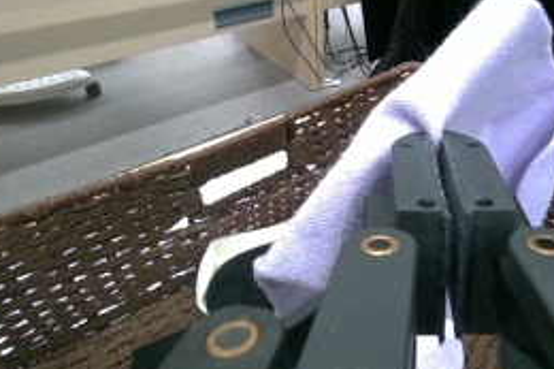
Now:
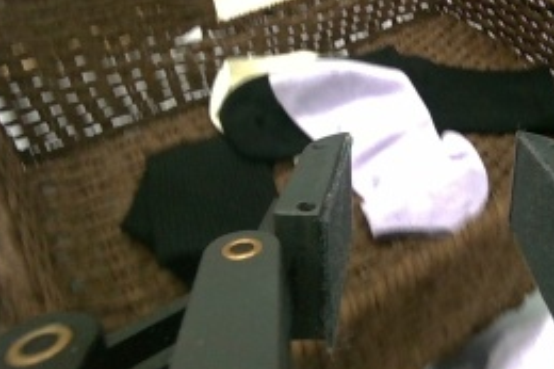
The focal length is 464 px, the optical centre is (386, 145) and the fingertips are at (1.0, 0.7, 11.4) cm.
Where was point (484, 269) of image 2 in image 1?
out of view
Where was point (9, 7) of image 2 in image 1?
[13, 232]
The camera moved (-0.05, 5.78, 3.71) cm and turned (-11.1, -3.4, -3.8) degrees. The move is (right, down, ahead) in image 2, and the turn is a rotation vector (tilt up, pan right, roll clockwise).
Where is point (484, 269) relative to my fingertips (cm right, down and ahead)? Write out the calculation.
In image 1: out of view, so can't triangulate
Depth ~ 18.1 cm
Right of the camera = (x - centre x) * depth / focal length = (484 - 386) * 18.1 / 464 = 3.8 cm
Down from the camera = (y - centre y) * depth / focal length = (269 - 145) * 18.1 / 464 = 4.8 cm
From the fingertips = (right, down, depth) - fingertips = (3.8, 4.8, 18.1) - (1.0, 0.7, 11.4) = (2.8, 4.1, 6.7) cm
Between the fingers? no
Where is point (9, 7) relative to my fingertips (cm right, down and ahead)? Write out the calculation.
In image 1: (13, 232)
Lens distortion: small
Without the rotation = (13, 232) rotated by (11.1, 3.4, 3.8) degrees = (59, 117)
Parallax in y = 117 - 7 = 110 px
Pixels from centre = 117 - 145 = -28 px
Depth = (focal length * move down - pixels from centre * move ahead) / parallax = (464 * 5.78 - (-28) * 3.71) / 110 = (2681.92 - (-103.88)) / 110 = 2785.8 / 110 = 25.3 cm
Right of the camera ~ -20.8 cm
Down from the camera ~ -7.6 cm
From the fingertips = (right, down, depth) - fingertips = (-20.8, -7.6, 25.3) - (1.0, 0.7, 11.4) = (-21.8, -8.3, 13.9) cm
Between the fingers? no
